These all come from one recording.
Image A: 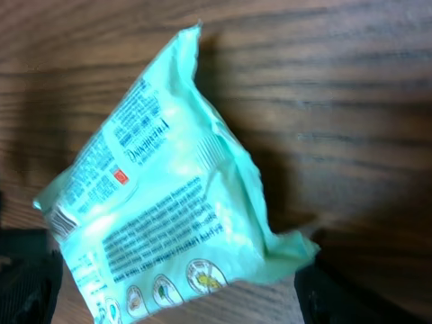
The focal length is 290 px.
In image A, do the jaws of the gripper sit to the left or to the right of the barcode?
Right.
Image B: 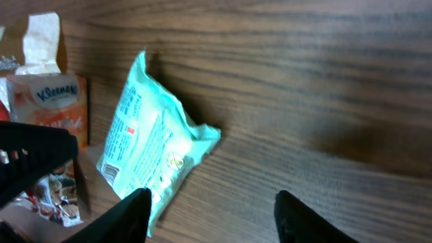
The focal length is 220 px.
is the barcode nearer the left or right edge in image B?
Left.
